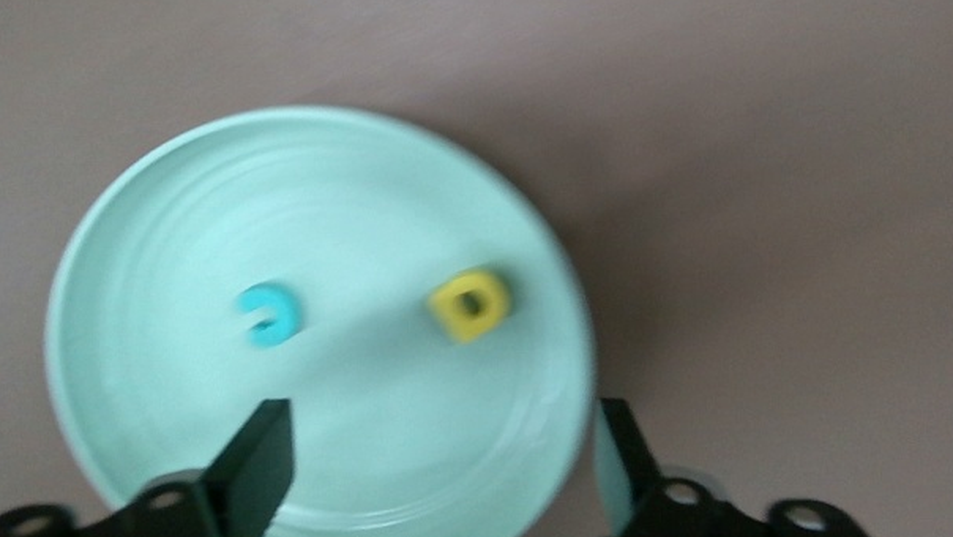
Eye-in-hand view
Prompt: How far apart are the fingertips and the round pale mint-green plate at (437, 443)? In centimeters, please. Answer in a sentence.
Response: Distance from the claw tips to the round pale mint-green plate at (437, 443) is estimated at 9.2cm.

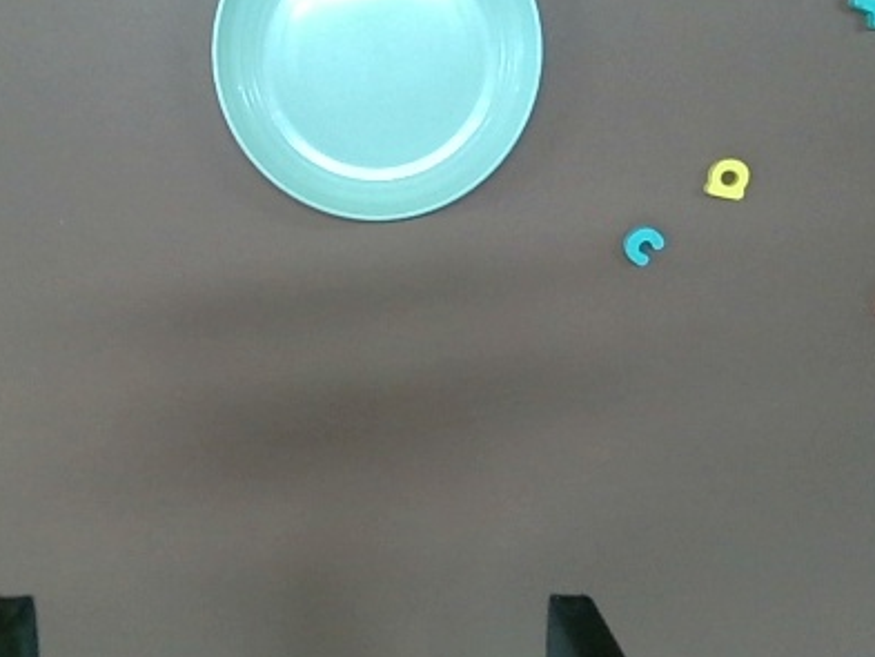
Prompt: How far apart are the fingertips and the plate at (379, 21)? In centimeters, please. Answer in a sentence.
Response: Distance from the claw tips to the plate at (379, 21) is estimated at 42.9cm.

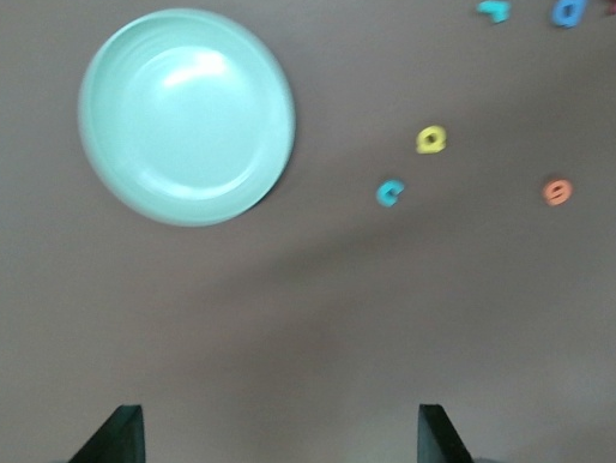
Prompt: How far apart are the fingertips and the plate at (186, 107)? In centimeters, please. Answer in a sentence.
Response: Distance from the claw tips to the plate at (186, 107) is estimated at 36.2cm.

